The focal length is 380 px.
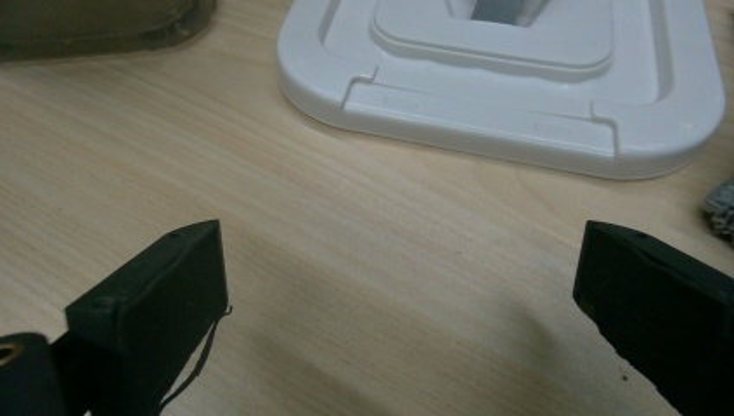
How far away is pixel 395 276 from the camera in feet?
0.38

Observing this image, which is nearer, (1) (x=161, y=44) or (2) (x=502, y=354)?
(2) (x=502, y=354)

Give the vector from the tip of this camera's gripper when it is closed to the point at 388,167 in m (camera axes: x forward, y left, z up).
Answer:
(0.022, 0.001, 0.021)

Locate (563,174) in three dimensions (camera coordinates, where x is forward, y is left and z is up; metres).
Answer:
(0.131, -0.069, 0.012)

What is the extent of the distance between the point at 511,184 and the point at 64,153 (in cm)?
16.5

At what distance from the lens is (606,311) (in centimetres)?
7.7

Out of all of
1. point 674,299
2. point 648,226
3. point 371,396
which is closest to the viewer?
point 674,299

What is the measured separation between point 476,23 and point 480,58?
0.02 meters

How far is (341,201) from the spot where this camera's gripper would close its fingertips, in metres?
0.03

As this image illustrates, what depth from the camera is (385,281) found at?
114mm

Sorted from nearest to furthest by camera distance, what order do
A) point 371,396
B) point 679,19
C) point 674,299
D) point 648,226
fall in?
point 674,299 → point 371,396 → point 648,226 → point 679,19

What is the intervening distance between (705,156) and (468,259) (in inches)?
3.80

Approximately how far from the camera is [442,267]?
115 millimetres

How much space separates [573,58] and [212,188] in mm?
144

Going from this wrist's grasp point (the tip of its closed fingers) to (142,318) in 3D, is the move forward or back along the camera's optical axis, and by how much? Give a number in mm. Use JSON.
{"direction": "back", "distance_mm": 54}

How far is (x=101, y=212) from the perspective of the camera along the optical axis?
5.06 inches

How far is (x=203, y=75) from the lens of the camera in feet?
0.53

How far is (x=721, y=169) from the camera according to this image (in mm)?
130

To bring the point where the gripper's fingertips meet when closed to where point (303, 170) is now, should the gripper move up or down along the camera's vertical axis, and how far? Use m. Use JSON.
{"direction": "up", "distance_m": 0.020}

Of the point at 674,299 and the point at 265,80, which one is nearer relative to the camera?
the point at 674,299

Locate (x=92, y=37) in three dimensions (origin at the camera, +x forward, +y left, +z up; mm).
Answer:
(175, 128, 80)

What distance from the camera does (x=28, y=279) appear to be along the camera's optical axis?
0.12 metres

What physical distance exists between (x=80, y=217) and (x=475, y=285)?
5.22 inches

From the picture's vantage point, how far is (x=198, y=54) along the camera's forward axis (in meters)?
0.17

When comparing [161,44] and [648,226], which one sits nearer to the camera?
[648,226]

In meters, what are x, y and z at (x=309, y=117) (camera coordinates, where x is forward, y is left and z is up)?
(0.147, 0.022, 0.035)
